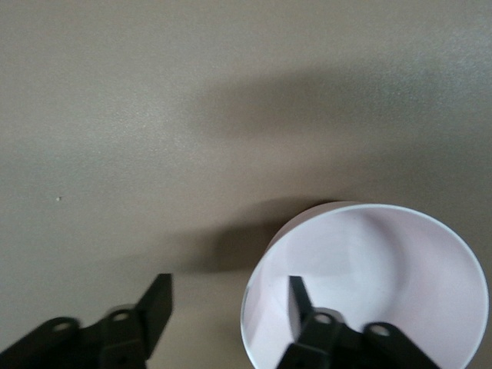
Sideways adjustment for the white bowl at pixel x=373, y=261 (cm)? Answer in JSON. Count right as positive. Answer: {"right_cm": 8.2}
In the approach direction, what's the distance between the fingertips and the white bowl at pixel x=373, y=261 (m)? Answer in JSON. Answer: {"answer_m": 0.009}
